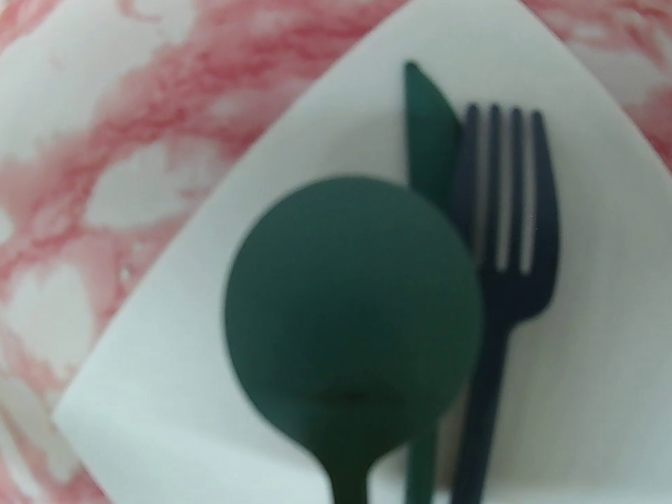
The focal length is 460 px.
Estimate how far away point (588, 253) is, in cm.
9.2
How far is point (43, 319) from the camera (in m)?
0.137
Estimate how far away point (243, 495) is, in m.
0.127
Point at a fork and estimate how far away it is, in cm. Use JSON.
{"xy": [514, 296], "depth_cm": 8.6}
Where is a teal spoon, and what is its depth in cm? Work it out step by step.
Position in the image: (352, 318)
Edge pixels: (225, 329), (434, 423)
Apparent span = √((434 - 225)² + (423 - 329)²) = 229 px
True span ≈ 3.7 cm
Depth = focal length · true span / apparent span = 460 · 3.7 / 229 = 7.4 cm
